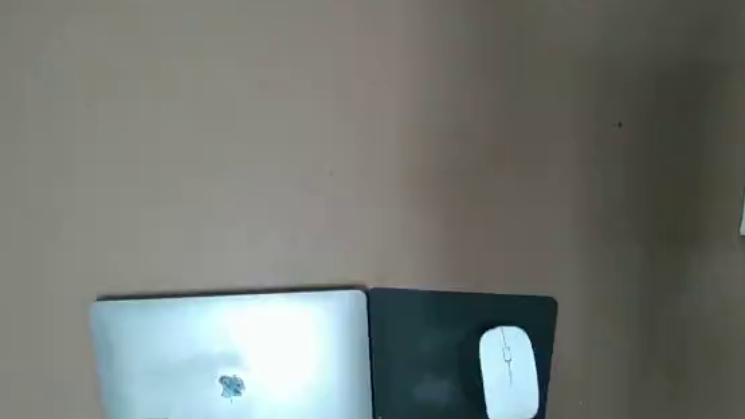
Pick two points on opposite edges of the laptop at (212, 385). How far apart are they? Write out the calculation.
Actual size ≈ 30.2 cm
Edge pixels: (102, 390), (369, 379)
Size in the image = √((369 − 102)² + (390 − 379)²) = 267 px
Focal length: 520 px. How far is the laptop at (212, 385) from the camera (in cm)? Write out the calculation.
Distance = focal length × actual size ÷ size in the image = 520 × 30.2 ÷ 267 = 58.8 cm
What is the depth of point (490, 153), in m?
0.54
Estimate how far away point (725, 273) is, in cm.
55.4
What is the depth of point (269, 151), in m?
0.55
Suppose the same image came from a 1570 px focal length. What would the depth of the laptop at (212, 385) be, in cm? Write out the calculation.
Distance = focal length × actual size ÷ size in the image = 1570 × 30.2 ÷ 267 = 177.6 cm
